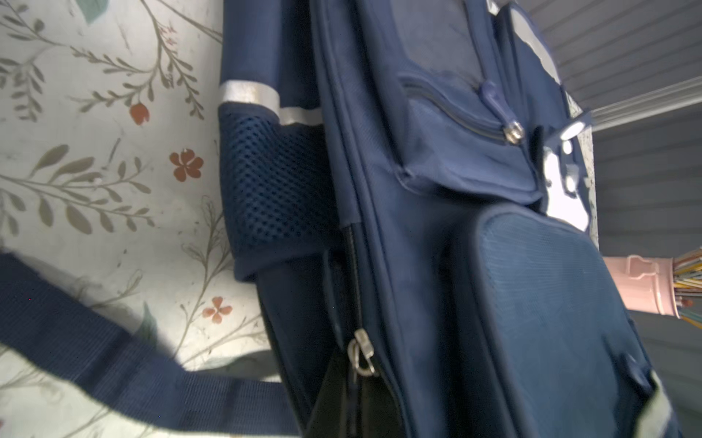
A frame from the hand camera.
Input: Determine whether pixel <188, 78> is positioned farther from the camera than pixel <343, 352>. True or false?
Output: true
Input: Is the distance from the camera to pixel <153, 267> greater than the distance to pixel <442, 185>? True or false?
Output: true
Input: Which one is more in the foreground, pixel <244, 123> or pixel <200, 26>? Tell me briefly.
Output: Pixel <244, 123> is nearer the lens.
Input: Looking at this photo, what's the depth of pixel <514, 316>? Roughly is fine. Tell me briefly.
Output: Close to 9 cm.
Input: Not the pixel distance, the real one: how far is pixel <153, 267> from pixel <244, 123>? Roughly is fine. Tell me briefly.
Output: Close to 9 cm.
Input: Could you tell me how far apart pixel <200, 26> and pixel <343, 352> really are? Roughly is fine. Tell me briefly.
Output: roughly 19 cm
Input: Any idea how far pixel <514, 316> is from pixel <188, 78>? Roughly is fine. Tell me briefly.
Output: Roughly 20 cm.
